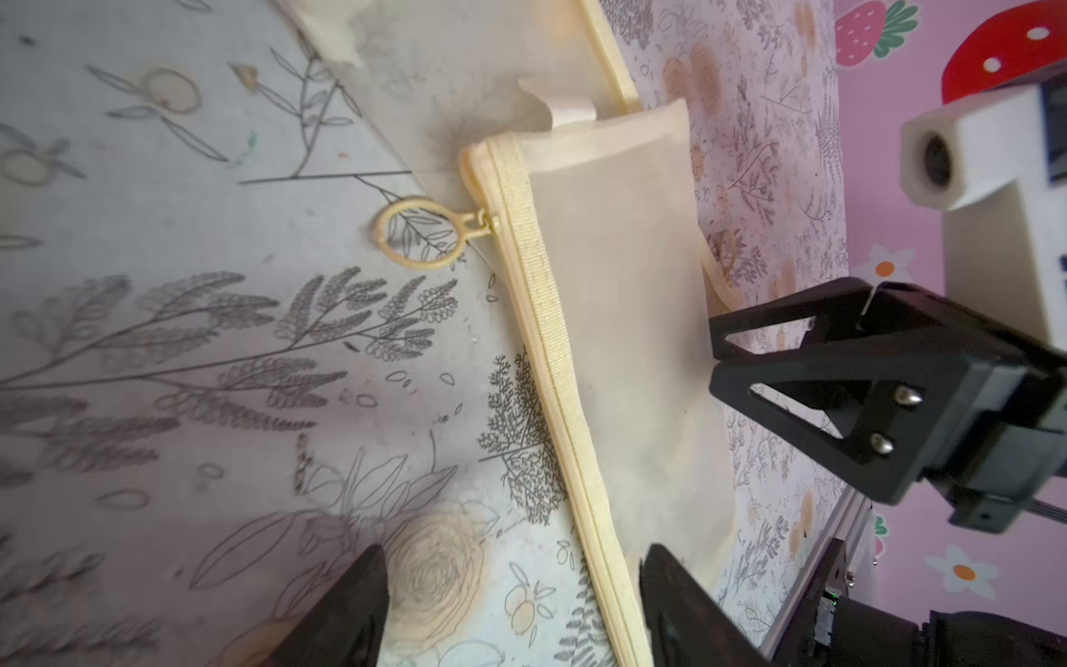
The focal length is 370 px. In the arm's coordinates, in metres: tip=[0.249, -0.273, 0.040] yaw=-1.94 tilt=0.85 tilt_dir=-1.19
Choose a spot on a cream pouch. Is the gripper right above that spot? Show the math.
Cream pouch: at (583, 193)
Spot straight below the gripper: (463, 522)
Offset right in the picture ≈ 0.048 m
Offset up in the picture ≈ 0.111 m
Picture right, in the arm's axes = (cos(yaw), sin(yaw)) = (cos(-1.94), sin(-1.94)) = (-0.361, -0.933)
Picture up, in the arm's axes = (-sin(yaw), cos(yaw)) = (0.933, -0.361)
Move = offset right × picture right + offset up × picture up = 0.048 × (-0.361, -0.933) + 0.111 × (0.933, -0.361) = (0.086, -0.085) m
Target = tip + move = (0.249, -0.273) + (0.086, -0.085) = (0.335, -0.358) m
Distance to move = √(0.086² + (-0.085)²) = 0.121 m
Lined up (within 0.02 m)? 0.121 ≥ 0.02, so no
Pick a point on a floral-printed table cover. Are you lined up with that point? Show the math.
Floral-printed table cover: at (268, 404)
Spot straight below the gripper: (463, 522)
Offset right in the picture ≈ -0.053 m
Offset up in the picture ≈ 0.037 m
Picture right, in the arm's axes = (cos(yaw), sin(yaw)) = (cos(-1.94), sin(-1.94)) = (-0.361, -0.933)
Picture up, in the arm's axes = (-sin(yaw), cos(yaw)) = (0.933, -0.361)
Move = offset right × picture right + offset up × picture up = -0.053 × (-0.361, -0.933) + 0.037 × (0.933, -0.361) = (0.054, 0.036) m
Target = tip + move = (0.249, -0.273) + (0.054, 0.036) = (0.303, -0.237) m
Distance to move = √(0.054² + 0.036²) = 0.065 m
Lined up (within 0.02 m)? 0.065 ≥ 0.02, so no
